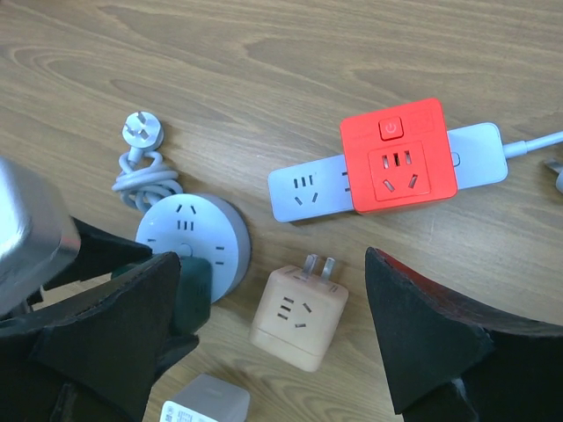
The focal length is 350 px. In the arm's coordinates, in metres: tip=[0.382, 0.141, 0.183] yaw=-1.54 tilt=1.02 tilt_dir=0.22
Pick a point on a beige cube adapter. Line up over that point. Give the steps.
Beige cube adapter: pixel (302, 303)
Spot straight below the gripper: (330, 256)
Gap right in the picture ≈ -0.012 m
Gap up in the picture ≈ -0.033 m
Picture right, in the arm's axes = (cos(yaw), sin(yaw)) = (cos(-1.54), sin(-1.54)) = (0.031, -1.000)
Picture up, in the arm's axes = (-sin(yaw), cos(yaw)) = (1.000, 0.031)
Move = gap right · picture right + gap up · picture up = -0.012 · (0.031, -1.000) + (-0.033) · (1.000, 0.031) = (-0.033, 0.011) m
Goal = tip + move = (0.382, 0.141) + (-0.033, 0.011) = (0.349, 0.152) m
Distance to move = √((-0.033)² + 0.011²) = 0.035 m
Lined up already (within 0.02 m)? 0.035 ≥ 0.02, so no
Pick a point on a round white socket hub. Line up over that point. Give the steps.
Round white socket hub: pixel (200, 226)
Spot straight below the gripper: (330, 256)
Gap right in the picture ≈ -0.105 m
Gap up in the picture ≈ 0.026 m
Picture right, in the arm's axes = (cos(yaw), sin(yaw)) = (cos(-1.54), sin(-1.54)) = (0.031, -1.000)
Picture up, in the arm's axes = (-sin(yaw), cos(yaw)) = (1.000, 0.031)
Move = gap right · picture right + gap up · picture up = -0.105 · (0.031, -1.000) + 0.026 · (1.000, 0.031) = (0.023, 0.106) m
Goal = tip + move = (0.382, 0.141) + (0.023, 0.106) = (0.405, 0.247) m
Distance to move = √(0.023² + 0.106²) = 0.108 m
Lined up already (within 0.02 m)? 0.108 ≥ 0.02, so no
